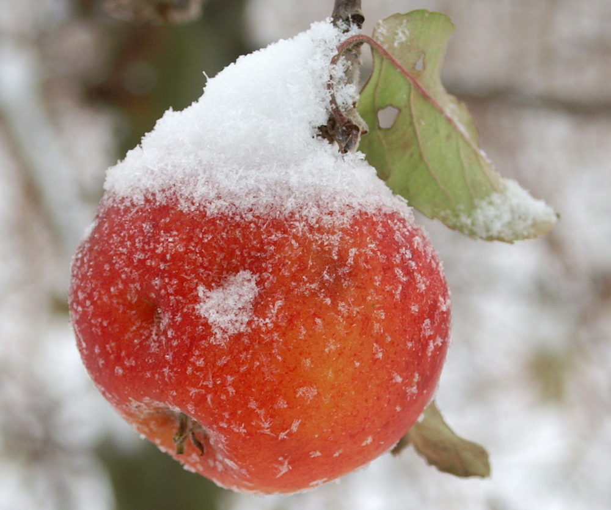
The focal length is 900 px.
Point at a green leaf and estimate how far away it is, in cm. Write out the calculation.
Position in the image: (436, 138)
Opposite edges: (374, 30), (498, 239)
Apparent size = sqrt((498 - 374)^2 + (239 - 30)^2) = 243 px
Real size ≈ 4.6 cm
Distance = focal length * real size / apparent size = 900 * 4.6 / 243 = 17.0 cm
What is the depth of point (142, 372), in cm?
14.9
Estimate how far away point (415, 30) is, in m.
0.17
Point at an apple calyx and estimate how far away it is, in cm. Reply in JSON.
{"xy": [188, 433], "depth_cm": 15.7}
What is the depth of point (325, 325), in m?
0.14
